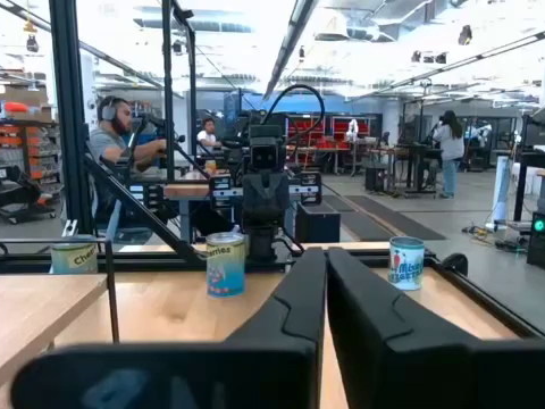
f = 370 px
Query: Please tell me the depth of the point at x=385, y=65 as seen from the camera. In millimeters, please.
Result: 5118 mm
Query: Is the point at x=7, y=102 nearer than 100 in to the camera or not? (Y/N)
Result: N
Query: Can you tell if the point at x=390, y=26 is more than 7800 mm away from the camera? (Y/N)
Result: N
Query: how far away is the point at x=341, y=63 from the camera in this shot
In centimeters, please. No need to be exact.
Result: 515 cm
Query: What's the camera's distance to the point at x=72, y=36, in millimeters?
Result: 699 mm
